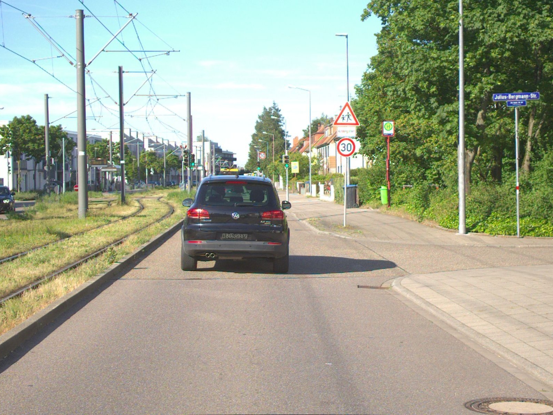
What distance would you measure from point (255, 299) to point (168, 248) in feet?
34.4

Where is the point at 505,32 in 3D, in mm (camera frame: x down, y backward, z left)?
(-4330, -29520, -5718)

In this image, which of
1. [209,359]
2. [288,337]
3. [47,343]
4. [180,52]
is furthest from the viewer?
[180,52]

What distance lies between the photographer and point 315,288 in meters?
17.8

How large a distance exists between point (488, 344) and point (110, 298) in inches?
219

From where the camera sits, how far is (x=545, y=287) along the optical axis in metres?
16.2

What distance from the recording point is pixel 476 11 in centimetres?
3288

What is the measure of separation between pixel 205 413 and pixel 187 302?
289 inches

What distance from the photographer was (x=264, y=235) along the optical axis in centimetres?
1919

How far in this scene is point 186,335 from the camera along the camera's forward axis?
474 inches

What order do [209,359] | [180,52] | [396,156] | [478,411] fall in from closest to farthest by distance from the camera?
[478,411] < [209,359] < [180,52] < [396,156]

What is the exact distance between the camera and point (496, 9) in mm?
30606

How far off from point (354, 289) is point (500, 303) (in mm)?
3366

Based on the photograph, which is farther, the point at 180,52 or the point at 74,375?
the point at 180,52

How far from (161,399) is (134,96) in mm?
53130

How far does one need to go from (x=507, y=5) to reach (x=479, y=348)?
20.6 meters

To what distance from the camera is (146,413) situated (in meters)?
7.92

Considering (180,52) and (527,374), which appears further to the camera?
(180,52)

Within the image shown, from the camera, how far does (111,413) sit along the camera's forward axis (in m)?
7.96

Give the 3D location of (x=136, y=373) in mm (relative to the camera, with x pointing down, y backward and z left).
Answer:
(1337, -9619, 1140)

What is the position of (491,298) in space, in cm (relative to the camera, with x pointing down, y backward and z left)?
(118, -1540, -280)

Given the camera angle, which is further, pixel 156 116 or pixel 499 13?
pixel 156 116

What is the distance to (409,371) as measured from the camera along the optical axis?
1003 cm
